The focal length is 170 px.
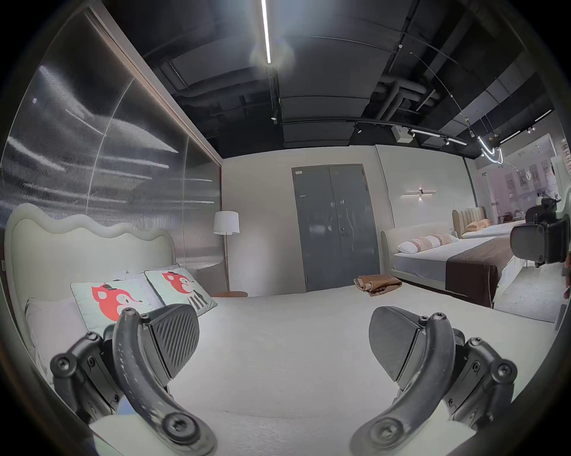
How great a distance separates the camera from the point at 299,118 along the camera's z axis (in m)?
2.315

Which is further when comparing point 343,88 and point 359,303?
point 343,88

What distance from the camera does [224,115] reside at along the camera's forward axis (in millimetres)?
2999

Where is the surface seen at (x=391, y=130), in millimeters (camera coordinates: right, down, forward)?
(2599, -2397, 3188)

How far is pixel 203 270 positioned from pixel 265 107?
3275mm

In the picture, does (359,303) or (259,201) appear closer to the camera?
(359,303)

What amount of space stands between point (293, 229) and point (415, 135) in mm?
4175

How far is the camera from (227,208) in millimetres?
3065

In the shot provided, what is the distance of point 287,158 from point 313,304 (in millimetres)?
2831

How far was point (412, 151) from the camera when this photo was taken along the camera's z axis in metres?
3.108

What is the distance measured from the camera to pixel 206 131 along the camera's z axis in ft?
10.755

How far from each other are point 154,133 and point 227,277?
2456mm

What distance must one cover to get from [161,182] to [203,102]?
211.2 centimetres

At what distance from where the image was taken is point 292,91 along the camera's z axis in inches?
67.80

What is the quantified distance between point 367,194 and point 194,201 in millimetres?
3031

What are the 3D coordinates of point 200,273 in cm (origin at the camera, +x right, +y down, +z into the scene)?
(-112.2, 61.2, 200.4)

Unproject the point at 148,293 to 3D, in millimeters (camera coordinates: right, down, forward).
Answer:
(-828, 401, 750)

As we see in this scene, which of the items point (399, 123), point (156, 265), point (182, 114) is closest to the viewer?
point (156, 265)

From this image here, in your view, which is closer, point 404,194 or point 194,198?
point 194,198

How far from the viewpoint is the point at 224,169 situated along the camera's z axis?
3.176 meters

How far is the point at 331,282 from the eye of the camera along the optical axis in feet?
9.499

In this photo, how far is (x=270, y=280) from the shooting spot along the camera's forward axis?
288.2 cm

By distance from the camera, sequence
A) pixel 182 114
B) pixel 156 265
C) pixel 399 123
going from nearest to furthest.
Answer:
1. pixel 156 265
2. pixel 182 114
3. pixel 399 123
